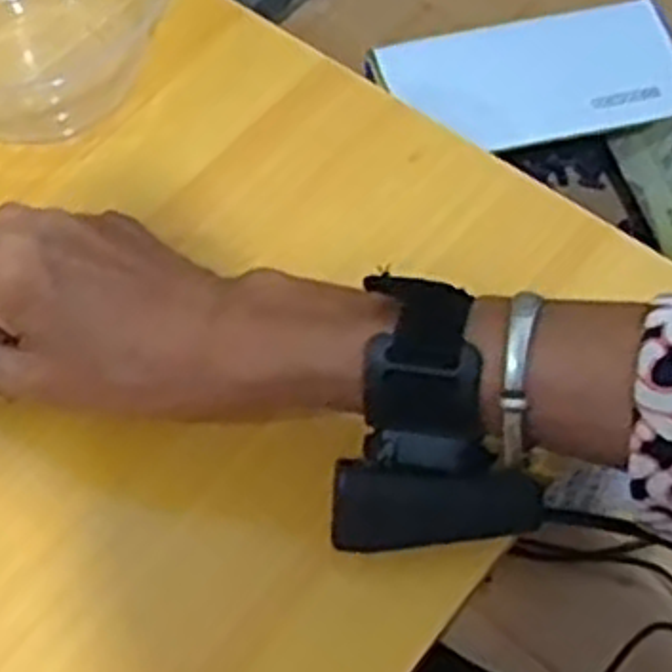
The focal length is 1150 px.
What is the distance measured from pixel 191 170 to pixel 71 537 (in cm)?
17.5

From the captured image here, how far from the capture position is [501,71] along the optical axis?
96.2 cm

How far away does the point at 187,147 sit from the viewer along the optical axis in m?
0.510

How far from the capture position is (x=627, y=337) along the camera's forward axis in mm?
353

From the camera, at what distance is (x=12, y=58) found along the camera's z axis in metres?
0.530

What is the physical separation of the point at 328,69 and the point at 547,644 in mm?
527

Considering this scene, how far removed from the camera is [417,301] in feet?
1.246

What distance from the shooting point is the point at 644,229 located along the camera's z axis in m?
1.054

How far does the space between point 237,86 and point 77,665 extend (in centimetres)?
25.9

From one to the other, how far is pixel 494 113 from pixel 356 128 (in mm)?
468

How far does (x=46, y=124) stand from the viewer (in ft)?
1.697

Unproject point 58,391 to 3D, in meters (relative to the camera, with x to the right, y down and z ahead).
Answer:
(-0.097, 0.019, 0.403)

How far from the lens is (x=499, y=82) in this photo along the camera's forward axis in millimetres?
958

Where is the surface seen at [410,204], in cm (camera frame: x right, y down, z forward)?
(3.2, -5.7, 49.8)

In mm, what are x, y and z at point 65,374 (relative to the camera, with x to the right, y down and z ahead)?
(-93, 13, 395)

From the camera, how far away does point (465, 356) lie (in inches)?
14.19

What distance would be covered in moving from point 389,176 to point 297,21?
2.501ft

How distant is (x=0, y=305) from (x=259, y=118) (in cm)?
17.6
